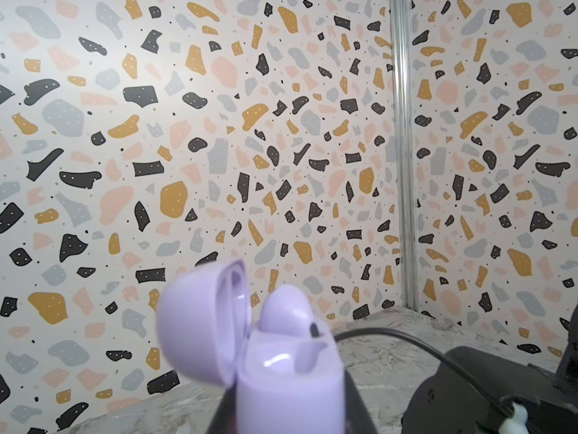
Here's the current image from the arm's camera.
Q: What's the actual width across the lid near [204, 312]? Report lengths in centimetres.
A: Just about 2.2 cm.
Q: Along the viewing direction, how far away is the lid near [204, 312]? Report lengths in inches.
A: Approximately 3.0 in.
